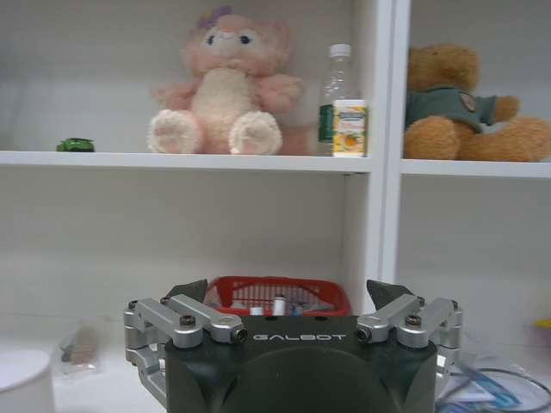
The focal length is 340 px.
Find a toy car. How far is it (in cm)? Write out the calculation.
Pixel: (73, 144)
Opposite edges: (58, 144), (93, 144)
Apparent size = 93 - 58 = 35 px
Physical size ≈ 5.2 cm
Depth = focal length · physical size / apparent size = 340 · 5.2 / 35 = 50.5 cm
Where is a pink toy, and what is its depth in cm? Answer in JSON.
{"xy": [219, 114], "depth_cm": 52.4}
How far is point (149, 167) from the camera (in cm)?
45.9
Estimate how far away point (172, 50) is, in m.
0.669
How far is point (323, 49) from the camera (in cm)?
64.5
